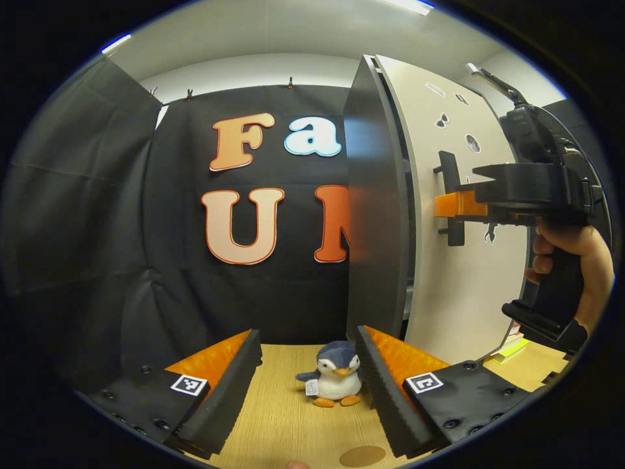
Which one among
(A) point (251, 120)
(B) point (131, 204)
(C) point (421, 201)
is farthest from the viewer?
(A) point (251, 120)

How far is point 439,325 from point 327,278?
47.8cm

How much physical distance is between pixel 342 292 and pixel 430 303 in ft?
1.556

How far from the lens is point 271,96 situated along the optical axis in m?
0.796

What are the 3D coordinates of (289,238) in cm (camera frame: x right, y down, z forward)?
(-8.1, 1.4, 72.5)

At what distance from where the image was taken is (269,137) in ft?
2.512

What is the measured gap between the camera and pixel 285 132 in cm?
77.2

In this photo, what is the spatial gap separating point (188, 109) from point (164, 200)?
57.7 centimetres

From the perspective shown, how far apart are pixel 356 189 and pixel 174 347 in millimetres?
1008

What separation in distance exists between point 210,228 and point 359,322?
2.053 ft

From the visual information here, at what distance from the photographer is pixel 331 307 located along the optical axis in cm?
72.6

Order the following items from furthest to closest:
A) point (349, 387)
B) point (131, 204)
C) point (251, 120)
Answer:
point (251, 120)
point (131, 204)
point (349, 387)

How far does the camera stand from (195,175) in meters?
0.737

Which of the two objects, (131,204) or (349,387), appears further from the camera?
(131,204)

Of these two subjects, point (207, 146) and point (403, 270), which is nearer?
point (403, 270)

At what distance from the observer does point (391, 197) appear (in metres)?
0.316

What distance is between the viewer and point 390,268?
320 millimetres

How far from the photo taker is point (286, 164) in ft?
2.464

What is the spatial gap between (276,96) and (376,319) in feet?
3.566

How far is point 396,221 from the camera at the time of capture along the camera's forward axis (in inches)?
11.76

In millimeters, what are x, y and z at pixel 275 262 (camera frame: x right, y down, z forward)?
(-132, 114, 721)

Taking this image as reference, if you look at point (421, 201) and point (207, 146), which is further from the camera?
point (207, 146)

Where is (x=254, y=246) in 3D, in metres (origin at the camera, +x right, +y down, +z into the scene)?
(-0.205, 0.048, 0.720)
